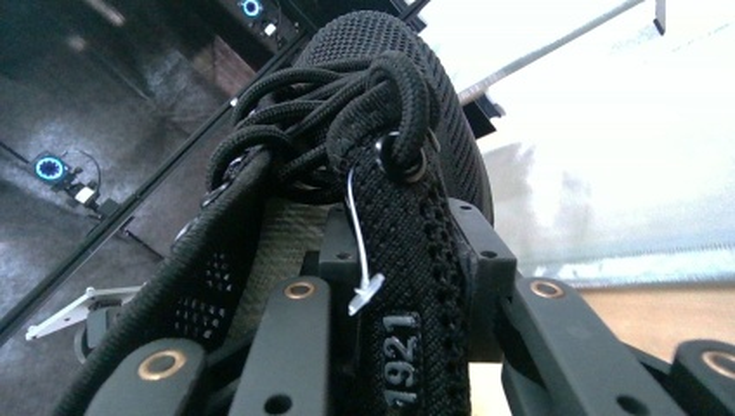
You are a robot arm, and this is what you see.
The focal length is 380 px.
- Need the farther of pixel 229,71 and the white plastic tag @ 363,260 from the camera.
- Pixel 229,71, I'd say.
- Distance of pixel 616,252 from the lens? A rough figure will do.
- I'd say 30 centimeters.
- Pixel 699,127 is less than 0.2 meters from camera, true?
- no
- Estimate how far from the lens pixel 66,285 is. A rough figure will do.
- I'd say 101 centimeters.
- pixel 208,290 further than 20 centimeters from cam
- no
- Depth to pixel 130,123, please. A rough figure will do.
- It's roughly 116 centimeters from the lens.
